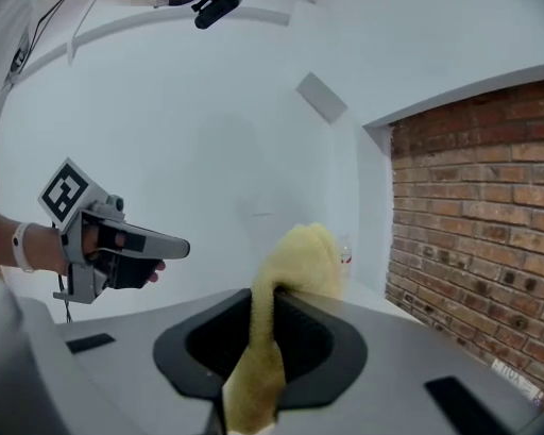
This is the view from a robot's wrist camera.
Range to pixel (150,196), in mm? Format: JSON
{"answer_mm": 526}
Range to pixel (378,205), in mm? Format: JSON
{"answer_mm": 636}
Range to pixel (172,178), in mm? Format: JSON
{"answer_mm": 542}
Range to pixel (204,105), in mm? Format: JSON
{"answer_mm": 534}
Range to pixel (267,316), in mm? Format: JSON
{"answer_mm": 97}
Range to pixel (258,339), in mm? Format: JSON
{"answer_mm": 97}
